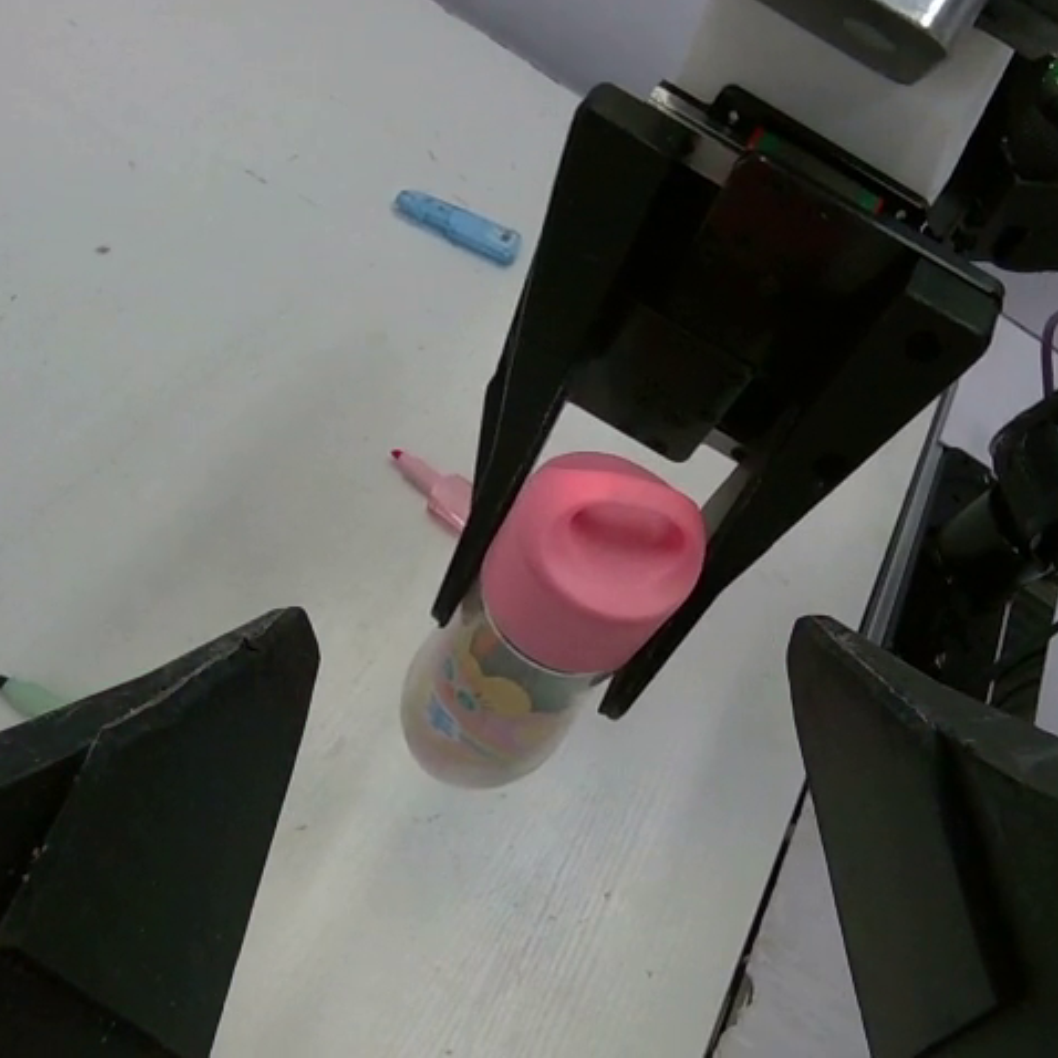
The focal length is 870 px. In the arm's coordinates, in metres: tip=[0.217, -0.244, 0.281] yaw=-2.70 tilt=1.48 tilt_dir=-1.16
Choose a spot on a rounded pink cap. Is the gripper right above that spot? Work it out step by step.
Rounded pink cap: at (598, 550)
Where the gripper would land: (355, 913)
Offset right in the image ~ 0.012 m
Offset up in the image ~ 0.024 m
Image right, in the arm's axes = (cos(yaw), sin(yaw)) = (cos(-2.70), sin(-2.70)) = (-0.904, -0.427)
Image up, in the arm's axes = (-sin(yaw), cos(yaw)) = (0.427, -0.904)
Move = offset right * image right + offset up * image up = 0.012 * (-0.904, -0.427) + 0.024 * (0.427, -0.904) = (-0.001, -0.027) m
Goal = tip + move = (0.217, -0.244) + (-0.001, -0.027) = (0.216, -0.271) m
Length of the move = sqrt((-0.001)**2 + (-0.027)**2) = 0.027 m
Lined up (within 0.02 m)? 0.027 >= 0.02, so no
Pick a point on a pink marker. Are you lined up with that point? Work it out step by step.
Pink marker: at (450, 492)
Where the gripper would land: (355, 913)
Offset right in the image ~ 0.017 m
Offset up in the image ~ 0.209 m
Image right, in the arm's axes = (cos(yaw), sin(yaw)) = (cos(-2.70), sin(-2.70)) = (-0.904, -0.427)
Image up, in the arm's axes = (-sin(yaw), cos(yaw)) = (0.427, -0.904)
Move = offset right * image right + offset up * image up = 0.017 * (-0.904, -0.427) + 0.209 * (0.427, -0.904) = (0.074, -0.196) m
Goal = tip + move = (0.217, -0.244) + (0.074, -0.196) = (0.291, -0.440) m
Length of the move = sqrt(0.074**2 + (-0.196)**2) = 0.210 m
Lined up (within 0.02 m)? 0.210 >= 0.02, so no
